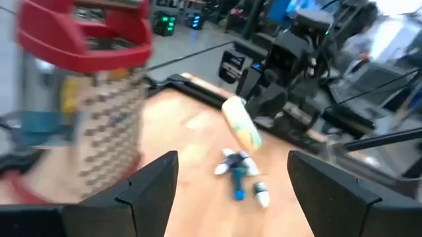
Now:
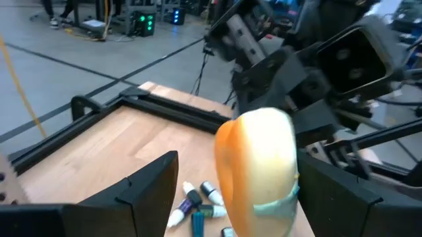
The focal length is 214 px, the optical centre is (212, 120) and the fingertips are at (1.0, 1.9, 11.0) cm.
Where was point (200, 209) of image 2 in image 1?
[238, 167]
